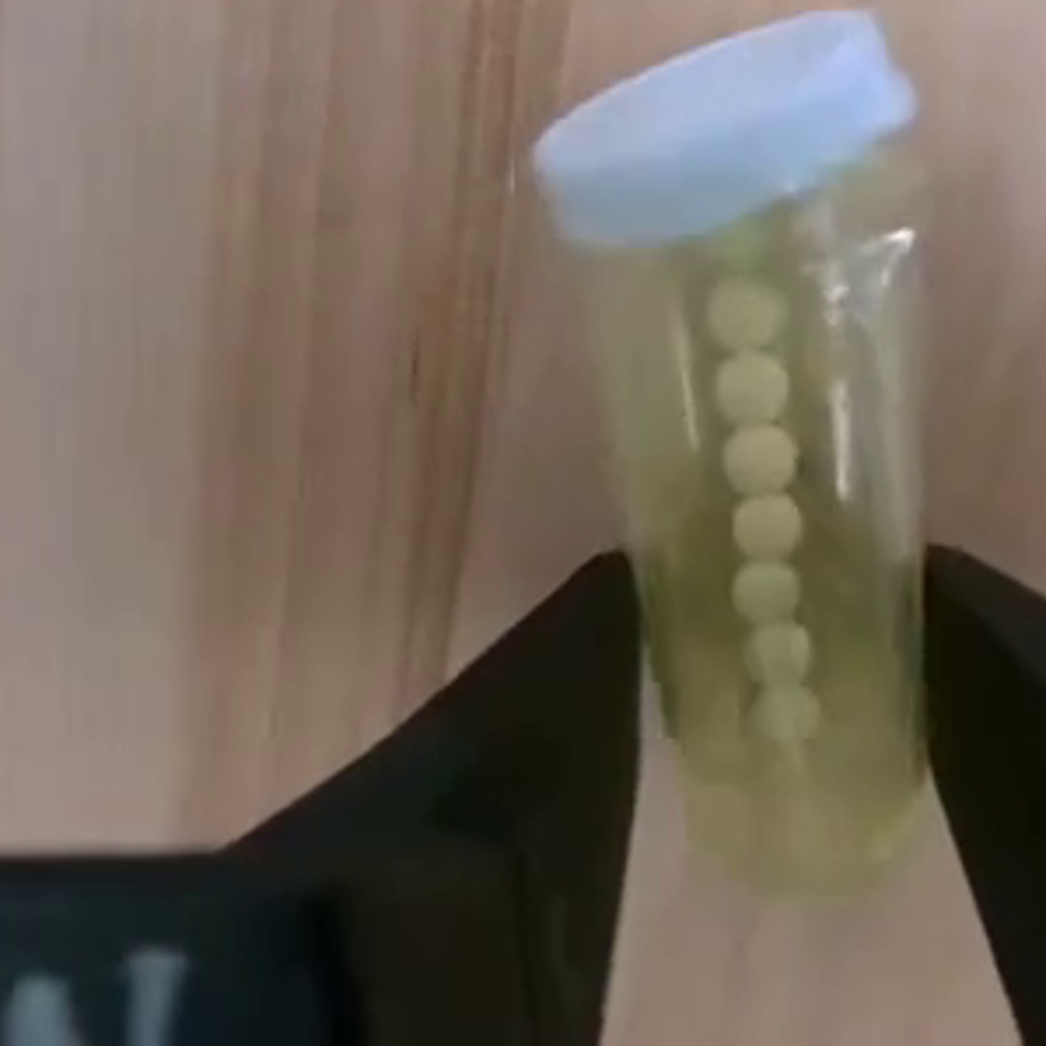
### How wide is the cap seen at column 718, row 134 from the gripper's point of view?
0.014 metres.

### I need the actual distance from the cap seen at column 718, row 134 to the translucent yellow-green medicine bottle seen at column 753, row 453, not the on-screen one.
a. 0.026 metres b. 0.043 metres c. 0.072 metres
a

### How long is the cap seen at column 718, row 134, as best you can tell?
a. 0.007 metres b. 0.014 metres c. 0.029 metres
c

